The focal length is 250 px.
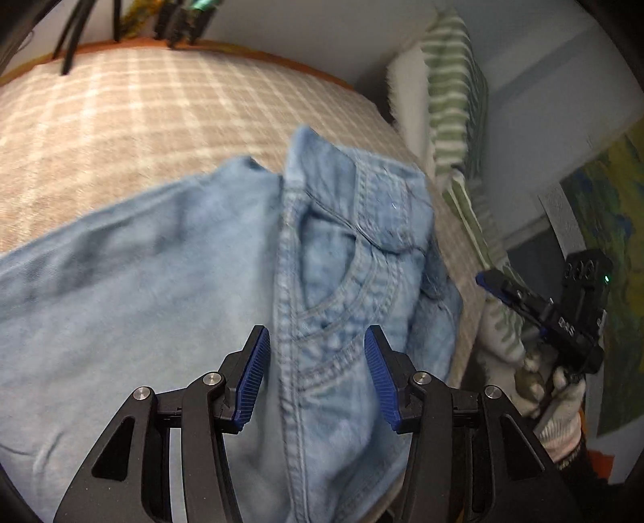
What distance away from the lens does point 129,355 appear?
0.09m

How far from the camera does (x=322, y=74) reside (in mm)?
432

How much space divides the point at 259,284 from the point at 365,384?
0.08 meters

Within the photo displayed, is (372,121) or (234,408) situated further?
(372,121)

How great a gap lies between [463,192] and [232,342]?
602 mm

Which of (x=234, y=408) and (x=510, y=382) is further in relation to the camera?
(x=510, y=382)

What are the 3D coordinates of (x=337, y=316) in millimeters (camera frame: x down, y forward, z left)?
(29, 140, -12)

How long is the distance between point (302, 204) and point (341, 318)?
77mm

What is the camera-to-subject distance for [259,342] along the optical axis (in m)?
0.10

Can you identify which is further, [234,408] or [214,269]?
[214,269]

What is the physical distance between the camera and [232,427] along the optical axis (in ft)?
0.20

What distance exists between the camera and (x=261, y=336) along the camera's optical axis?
0.346 ft

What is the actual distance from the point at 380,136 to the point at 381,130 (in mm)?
40

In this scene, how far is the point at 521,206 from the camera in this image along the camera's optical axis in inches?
37.83

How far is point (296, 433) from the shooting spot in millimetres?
100

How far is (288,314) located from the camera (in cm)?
12.7

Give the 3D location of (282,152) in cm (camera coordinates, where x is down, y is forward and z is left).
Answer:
(-10.9, 21.6, 3.2)

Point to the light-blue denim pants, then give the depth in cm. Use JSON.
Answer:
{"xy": [161, 290], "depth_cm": 10.7}
